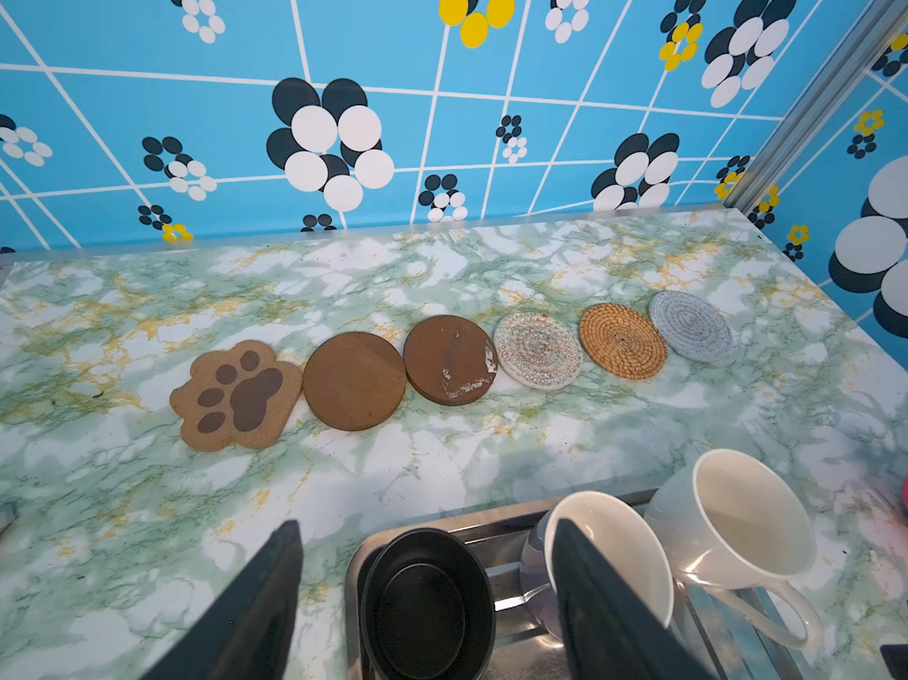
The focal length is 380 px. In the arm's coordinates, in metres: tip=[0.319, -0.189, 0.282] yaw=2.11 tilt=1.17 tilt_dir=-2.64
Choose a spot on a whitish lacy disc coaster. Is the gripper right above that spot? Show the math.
Whitish lacy disc coaster: pixel (539, 350)
Where the gripper would land: (388, 627)
Gap right in the picture ≈ 0.167 m
Gap up in the picture ≈ 0.248 m
Picture right, in the arm's axes = (cos(yaw), sin(yaw)) = (cos(2.11), sin(2.11)) = (-0.513, 0.858)
Picture up, in the arm's axes = (-sin(yaw), cos(yaw)) = (-0.858, -0.513)
Move = gap right * picture right + gap up * picture up = 0.167 * (-0.513, 0.858) + 0.248 * (-0.858, -0.513) = (-0.298, 0.016) m
Goal = tip + move = (0.319, -0.189) + (-0.298, 0.016) = (0.021, -0.173) m
Length of the move = sqrt((-0.298)^2 + 0.016^2) = 0.298 m
Lined up (within 0.02 m)? 0.298 >= 0.02, so no
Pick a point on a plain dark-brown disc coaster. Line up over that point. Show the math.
Plain dark-brown disc coaster: pixel (354, 381)
Where the gripper would land: (388, 627)
Gap right in the picture ≈ -0.046 m
Gap up in the picture ≈ 0.199 m
Picture right, in the arm's axes = (cos(yaw), sin(yaw)) = (cos(2.11), sin(2.11)) = (-0.513, 0.858)
Picture up, in the arm's axes = (-sin(yaw), cos(yaw)) = (-0.858, -0.513)
Move = gap right * picture right + gap up * picture up = -0.046 * (-0.513, 0.858) + 0.199 * (-0.858, -0.513) = (-0.147, -0.142) m
Goal = tip + move = (0.319, -0.189) + (-0.147, -0.142) = (0.172, -0.331) m
Length of the move = sqrt((-0.147)^2 + (-0.142)^2) = 0.204 m
Already lined up (within 0.02 m)? 0.204 >= 0.02, so no
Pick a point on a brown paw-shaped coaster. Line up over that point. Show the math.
Brown paw-shaped coaster: pixel (239, 401)
Where the gripper would land: (388, 627)
Gap right in the picture ≈ -0.161 m
Gap up in the picture ≈ 0.175 m
Picture right, in the arm's axes = (cos(yaw), sin(yaw)) = (cos(2.11), sin(2.11)) = (-0.513, 0.858)
Picture up, in the arm's axes = (-sin(yaw), cos(yaw)) = (-0.858, -0.513)
Move = gap right * picture right + gap up * picture up = -0.161 * (-0.513, 0.858) + 0.175 * (-0.858, -0.513) = (-0.068, -0.228) m
Goal = tip + move = (0.319, -0.189) + (-0.068, -0.228) = (0.251, -0.417) m
Length of the move = sqrt((-0.068)^2 + (-0.228)^2) = 0.238 m
Already lined up (within 0.02 m)? 0.238 >= 0.02, so no
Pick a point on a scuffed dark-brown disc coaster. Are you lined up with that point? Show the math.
Scuffed dark-brown disc coaster: pixel (449, 359)
Where the gripper would land: (388, 627)
Gap right in the picture ≈ 0.058 m
Gap up in the picture ≈ 0.229 m
Picture right, in the arm's axes = (cos(yaw), sin(yaw)) = (cos(2.11), sin(2.11)) = (-0.513, 0.858)
Picture up, in the arm's axes = (-sin(yaw), cos(yaw)) = (-0.858, -0.513)
Move = gap right * picture right + gap up * picture up = 0.058 * (-0.513, 0.858) + 0.229 * (-0.858, -0.513) = (-0.226, -0.068) m
Goal = tip + move = (0.319, -0.189) + (-0.226, -0.068) = (0.093, -0.257) m
Length of the move = sqrt((-0.226)^2 + (-0.068)^2) = 0.236 m
Lined up (within 0.02 m)? 0.236 >= 0.02, so no
